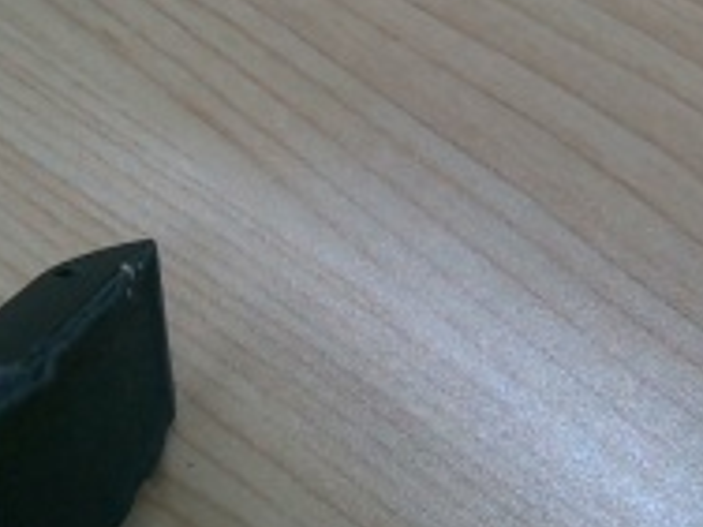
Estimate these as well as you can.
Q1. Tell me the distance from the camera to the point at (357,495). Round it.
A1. 10 cm

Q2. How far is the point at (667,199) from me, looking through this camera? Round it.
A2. 11 cm

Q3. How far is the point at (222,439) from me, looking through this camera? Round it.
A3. 10 cm

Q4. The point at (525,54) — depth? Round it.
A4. 12 cm

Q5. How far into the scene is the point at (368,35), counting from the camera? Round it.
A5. 13 cm

